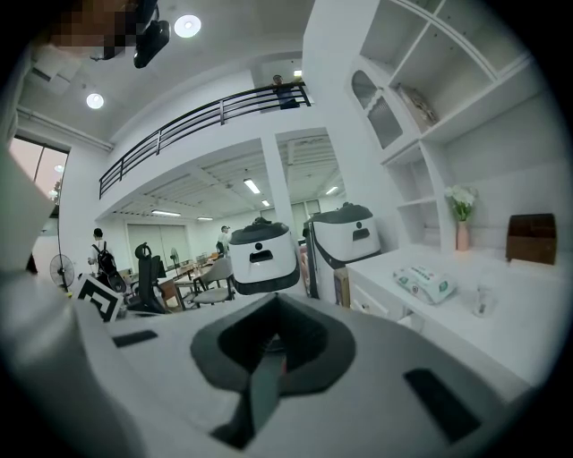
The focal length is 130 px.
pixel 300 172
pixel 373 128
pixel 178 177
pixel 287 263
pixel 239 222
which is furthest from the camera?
pixel 239 222

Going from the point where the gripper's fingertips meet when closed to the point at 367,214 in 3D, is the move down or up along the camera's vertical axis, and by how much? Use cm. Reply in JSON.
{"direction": "up", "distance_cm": 18.0}

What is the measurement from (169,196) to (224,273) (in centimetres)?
297.8

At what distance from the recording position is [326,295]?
1.091m

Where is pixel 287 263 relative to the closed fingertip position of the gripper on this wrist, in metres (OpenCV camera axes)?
(0.056, 0.201, 0.876)

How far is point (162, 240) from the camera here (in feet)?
13.604

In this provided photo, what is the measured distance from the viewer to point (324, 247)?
1084mm

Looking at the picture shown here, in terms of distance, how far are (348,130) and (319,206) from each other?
3919mm

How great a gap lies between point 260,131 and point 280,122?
326 millimetres

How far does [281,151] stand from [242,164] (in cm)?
88.8

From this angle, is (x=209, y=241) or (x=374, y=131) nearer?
(x=374, y=131)

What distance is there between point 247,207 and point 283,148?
9.661 ft

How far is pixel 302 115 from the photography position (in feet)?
5.512

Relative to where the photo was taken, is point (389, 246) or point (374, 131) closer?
point (374, 131)

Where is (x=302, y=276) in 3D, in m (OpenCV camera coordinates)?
(0.171, 0.389, 1.061)

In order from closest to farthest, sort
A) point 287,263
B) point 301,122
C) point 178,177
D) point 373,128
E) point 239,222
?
point 373,128, point 287,263, point 301,122, point 178,177, point 239,222

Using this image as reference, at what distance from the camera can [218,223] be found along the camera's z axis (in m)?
5.039

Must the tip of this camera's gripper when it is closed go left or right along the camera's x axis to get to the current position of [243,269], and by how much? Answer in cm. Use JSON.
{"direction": "left", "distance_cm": 26.6}

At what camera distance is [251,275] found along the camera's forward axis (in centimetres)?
94.2

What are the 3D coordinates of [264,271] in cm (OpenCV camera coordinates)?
(-12.0, 30.5, 94.5)

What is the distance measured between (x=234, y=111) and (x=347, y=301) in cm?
307.3

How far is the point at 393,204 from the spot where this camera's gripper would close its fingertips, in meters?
0.874

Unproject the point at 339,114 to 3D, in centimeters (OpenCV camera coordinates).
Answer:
(67.4, -132.0, 120.9)

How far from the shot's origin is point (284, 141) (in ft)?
7.025

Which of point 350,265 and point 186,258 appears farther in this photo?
point 186,258

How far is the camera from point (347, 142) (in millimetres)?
1285

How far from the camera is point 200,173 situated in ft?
7.707
